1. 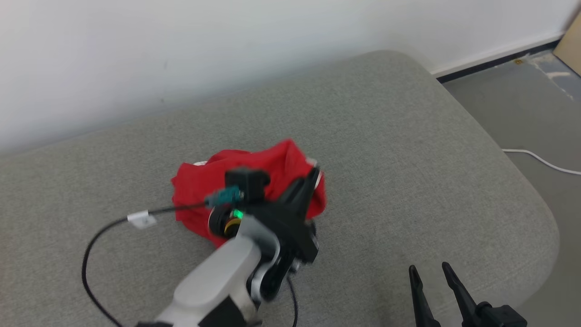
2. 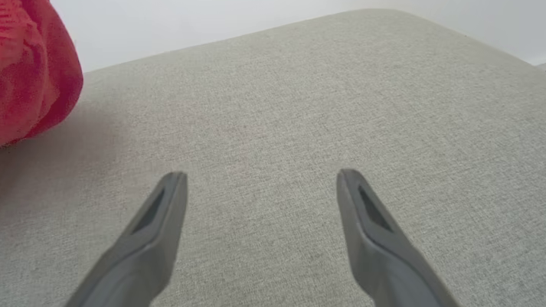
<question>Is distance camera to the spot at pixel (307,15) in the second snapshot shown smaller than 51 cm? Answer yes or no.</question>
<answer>no</answer>
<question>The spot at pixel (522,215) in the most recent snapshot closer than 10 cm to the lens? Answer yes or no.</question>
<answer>no</answer>
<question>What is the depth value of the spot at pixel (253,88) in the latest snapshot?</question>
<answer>~34.9 cm</answer>
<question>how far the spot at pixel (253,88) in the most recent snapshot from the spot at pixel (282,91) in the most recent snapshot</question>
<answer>~3.0 cm</answer>
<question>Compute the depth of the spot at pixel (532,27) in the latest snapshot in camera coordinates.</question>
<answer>~80.7 cm</answer>
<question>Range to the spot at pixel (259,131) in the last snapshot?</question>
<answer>~29.1 cm</answer>
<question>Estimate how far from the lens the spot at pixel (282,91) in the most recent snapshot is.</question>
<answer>~33.7 cm</answer>
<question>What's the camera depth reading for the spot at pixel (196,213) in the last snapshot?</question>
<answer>~23.5 cm</answer>
